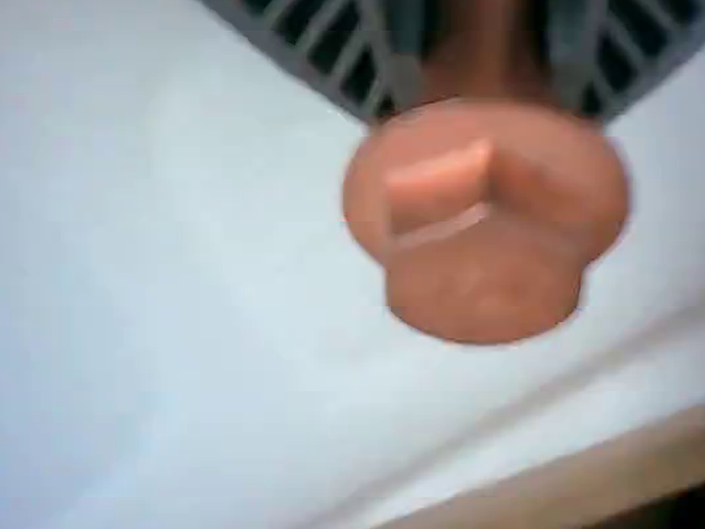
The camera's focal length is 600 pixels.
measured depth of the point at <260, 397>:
0.183 m
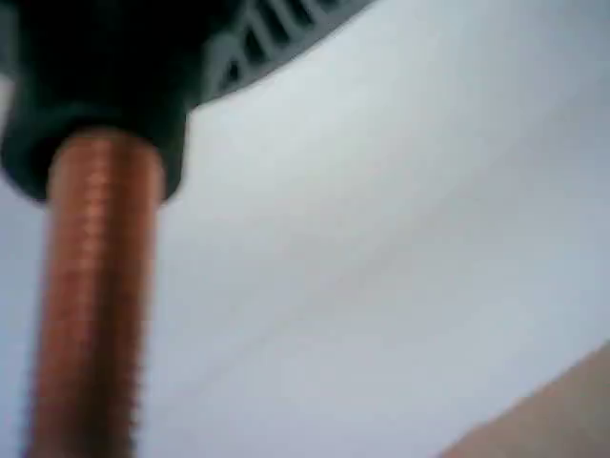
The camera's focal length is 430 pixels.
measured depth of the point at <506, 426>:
0.220 m
